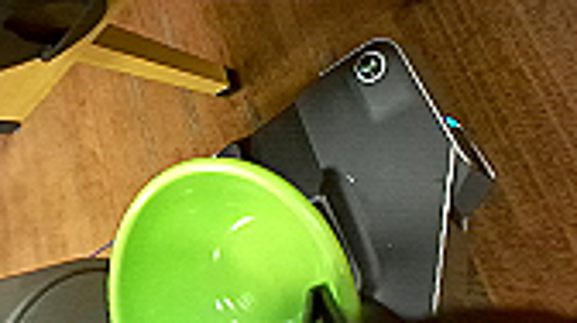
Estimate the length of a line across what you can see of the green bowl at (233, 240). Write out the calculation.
Physical size ≈ 10.6 cm
Endpoints: (115, 240), (338, 240)
Size in the image = 338 − 115 = 223 px
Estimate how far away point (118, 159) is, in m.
1.578
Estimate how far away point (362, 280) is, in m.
0.531
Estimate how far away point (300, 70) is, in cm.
95.0
